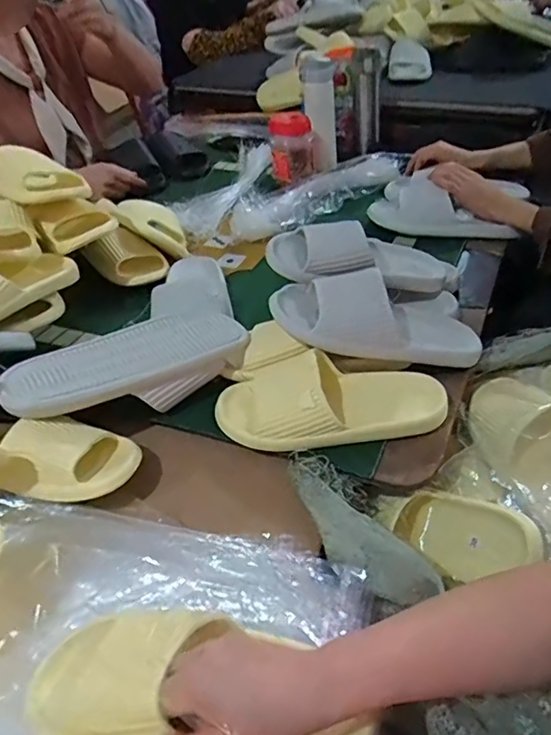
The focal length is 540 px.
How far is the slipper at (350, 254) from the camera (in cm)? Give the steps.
Edges: (265, 254), (457, 270)
True size parallel to the image plane ≈ 26.7 cm
Size in the image = √((457 − 265)² + (270 − 254)²) = 193 px
Distance from the camera = focal length × true size ÷ size in the image = 540 × 26.7 ÷ 193 = 74.7 cm
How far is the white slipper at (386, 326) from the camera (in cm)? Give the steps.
Edges: (270, 312), (476, 334)
True size parallel to the image plane ≈ 25.9 cm
Size in the image = √((476 − 270)² + (334 − 312)²) = 207 px
Distance from the camera = focal length × true size ÷ size in the image = 540 × 25.9 ÷ 207 = 67.6 cm
